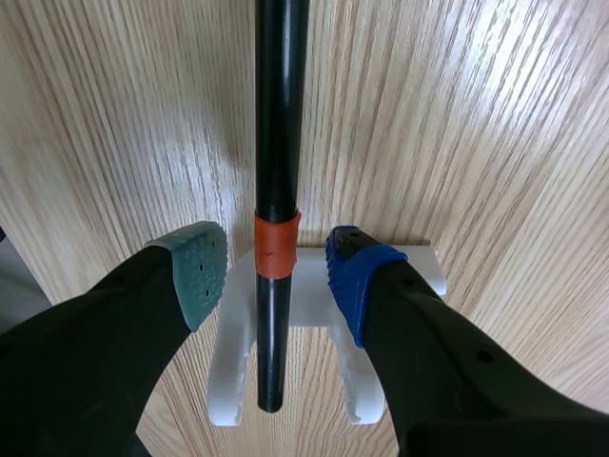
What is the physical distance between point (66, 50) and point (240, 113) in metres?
0.050

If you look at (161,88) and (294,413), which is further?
(294,413)

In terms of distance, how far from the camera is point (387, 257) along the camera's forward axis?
0.270 ft

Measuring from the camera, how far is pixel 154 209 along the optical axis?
142mm

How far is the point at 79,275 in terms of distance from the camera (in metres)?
0.169

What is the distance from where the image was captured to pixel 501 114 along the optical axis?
0.380ft

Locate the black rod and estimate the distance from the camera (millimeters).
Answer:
[281, 114], 74 millimeters

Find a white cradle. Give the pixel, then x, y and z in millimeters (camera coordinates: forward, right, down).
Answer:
(314,308), at (149, 2, 33)

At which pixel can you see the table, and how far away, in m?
(476, 143), 0.123 m

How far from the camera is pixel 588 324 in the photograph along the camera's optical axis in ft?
0.638

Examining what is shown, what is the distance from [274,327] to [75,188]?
8.9 centimetres

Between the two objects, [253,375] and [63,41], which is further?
[253,375]

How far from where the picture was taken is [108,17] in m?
0.097

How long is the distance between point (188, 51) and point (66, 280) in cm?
12.8

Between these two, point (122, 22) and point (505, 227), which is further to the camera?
point (505, 227)

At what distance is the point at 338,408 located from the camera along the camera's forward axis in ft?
0.875

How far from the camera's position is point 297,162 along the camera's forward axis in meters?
0.091

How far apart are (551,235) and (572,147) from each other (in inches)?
1.67

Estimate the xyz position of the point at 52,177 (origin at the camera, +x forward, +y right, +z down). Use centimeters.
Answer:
(13.2, -9.2, -1.7)

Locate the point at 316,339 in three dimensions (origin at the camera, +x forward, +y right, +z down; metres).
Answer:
(0.202, 0.003, 0.061)
